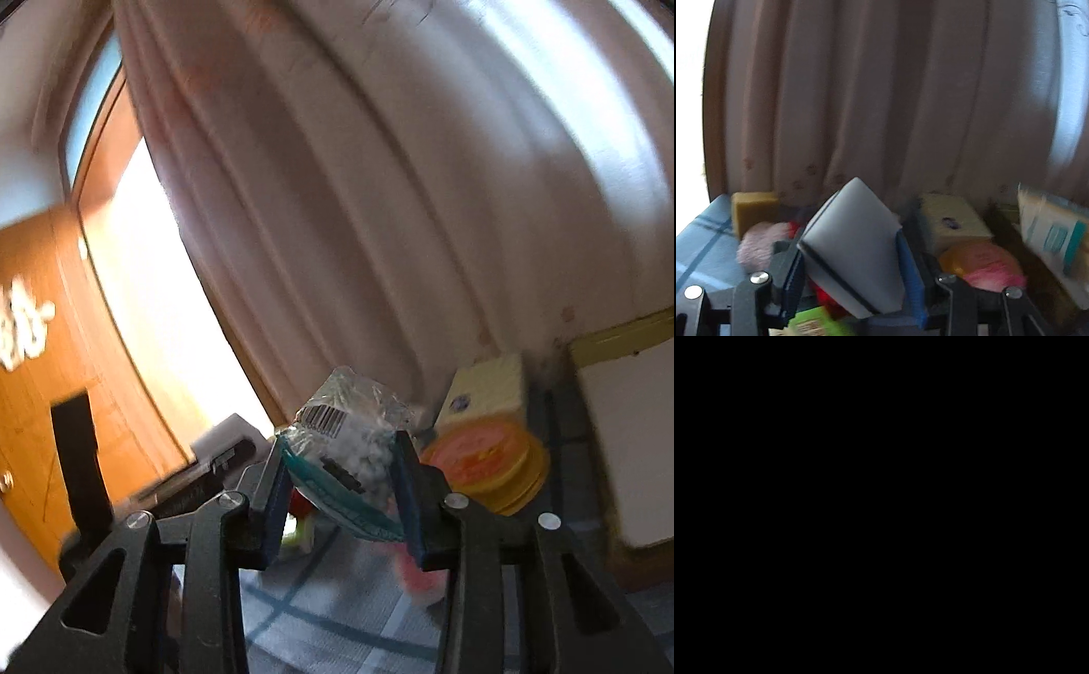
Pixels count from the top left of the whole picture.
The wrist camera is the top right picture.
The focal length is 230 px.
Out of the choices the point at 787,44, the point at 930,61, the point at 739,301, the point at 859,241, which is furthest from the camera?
the point at 930,61

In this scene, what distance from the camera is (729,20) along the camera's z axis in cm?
28.8

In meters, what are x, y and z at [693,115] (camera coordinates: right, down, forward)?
(-0.451, -0.134, 0.410)

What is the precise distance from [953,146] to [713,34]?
48.6 centimetres

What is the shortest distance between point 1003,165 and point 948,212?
0.152m

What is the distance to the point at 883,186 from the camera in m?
0.392

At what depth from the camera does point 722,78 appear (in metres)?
0.325

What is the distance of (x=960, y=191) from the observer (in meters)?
0.417

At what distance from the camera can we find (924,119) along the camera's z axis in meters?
0.343

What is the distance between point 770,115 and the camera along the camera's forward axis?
0.998ft

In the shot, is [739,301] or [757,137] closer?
[739,301]

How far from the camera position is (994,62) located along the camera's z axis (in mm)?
317

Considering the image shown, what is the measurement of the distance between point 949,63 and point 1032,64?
6.35 inches

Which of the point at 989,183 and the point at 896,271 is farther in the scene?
the point at 989,183

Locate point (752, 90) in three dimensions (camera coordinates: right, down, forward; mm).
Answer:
(-180, -112, 276)

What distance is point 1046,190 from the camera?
0.418 m

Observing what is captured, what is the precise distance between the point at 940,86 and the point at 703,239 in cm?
40.3
